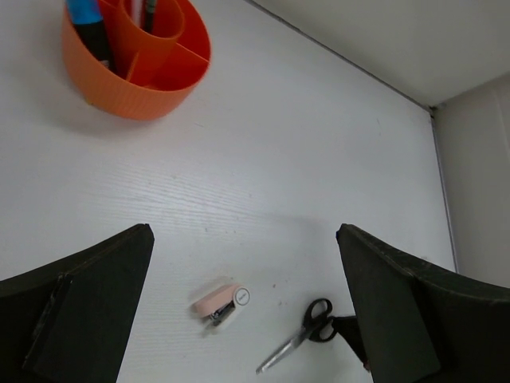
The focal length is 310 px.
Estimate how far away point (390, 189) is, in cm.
68.3
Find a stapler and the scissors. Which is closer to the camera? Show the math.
Stapler: at (220, 306), depth ≈ 37.2 cm
Scissors: at (314, 325), depth ≈ 47.1 cm
Depths: 37.2 < 47.1
Closer to the camera: stapler
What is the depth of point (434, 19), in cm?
61.5
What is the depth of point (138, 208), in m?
0.367
